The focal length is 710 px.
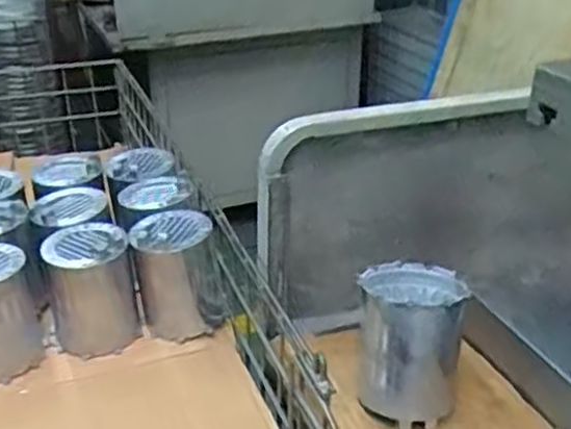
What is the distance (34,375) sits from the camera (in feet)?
2.339

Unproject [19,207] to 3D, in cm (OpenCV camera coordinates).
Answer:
(-29.1, -0.7, 77.6)

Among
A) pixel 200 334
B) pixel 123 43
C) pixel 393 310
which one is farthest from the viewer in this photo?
pixel 123 43

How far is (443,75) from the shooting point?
192.7 centimetres

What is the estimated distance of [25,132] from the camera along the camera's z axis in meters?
1.511

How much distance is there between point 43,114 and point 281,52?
0.945 metres

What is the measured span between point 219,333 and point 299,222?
149 millimetres

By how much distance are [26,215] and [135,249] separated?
5.48 inches

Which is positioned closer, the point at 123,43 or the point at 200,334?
the point at 200,334

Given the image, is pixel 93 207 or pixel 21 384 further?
pixel 93 207

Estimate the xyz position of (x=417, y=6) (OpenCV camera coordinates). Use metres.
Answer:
(0.442, -0.695, 2.402)

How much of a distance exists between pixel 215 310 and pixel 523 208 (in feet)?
1.243

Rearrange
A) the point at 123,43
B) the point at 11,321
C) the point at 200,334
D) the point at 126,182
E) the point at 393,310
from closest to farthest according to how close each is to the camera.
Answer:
the point at 393,310, the point at 11,321, the point at 200,334, the point at 126,182, the point at 123,43

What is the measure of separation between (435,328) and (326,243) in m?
0.204

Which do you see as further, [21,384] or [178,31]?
[178,31]

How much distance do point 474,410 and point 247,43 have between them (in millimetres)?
1635

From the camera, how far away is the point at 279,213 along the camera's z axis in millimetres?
709

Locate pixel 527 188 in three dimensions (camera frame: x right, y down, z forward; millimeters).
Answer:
(285, -30, 846)

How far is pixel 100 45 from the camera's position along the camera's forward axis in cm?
193.7

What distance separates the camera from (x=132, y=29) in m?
1.979

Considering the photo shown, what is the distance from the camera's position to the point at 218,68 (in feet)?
7.098

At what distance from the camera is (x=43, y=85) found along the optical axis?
1421 millimetres

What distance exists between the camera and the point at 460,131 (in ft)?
2.487
